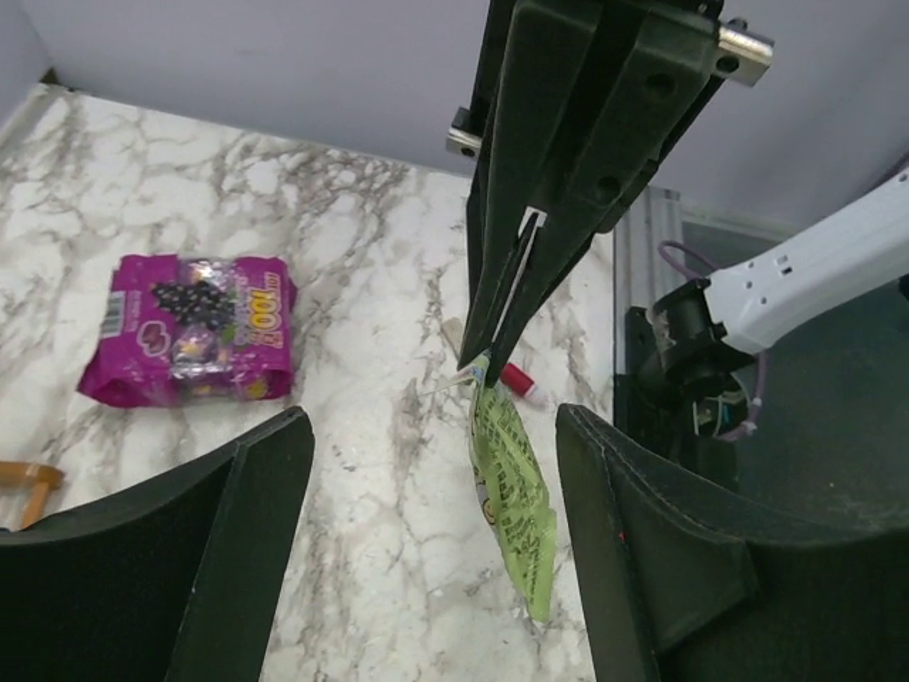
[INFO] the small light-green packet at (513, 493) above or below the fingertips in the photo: Below.
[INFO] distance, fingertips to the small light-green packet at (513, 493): 4.8cm.
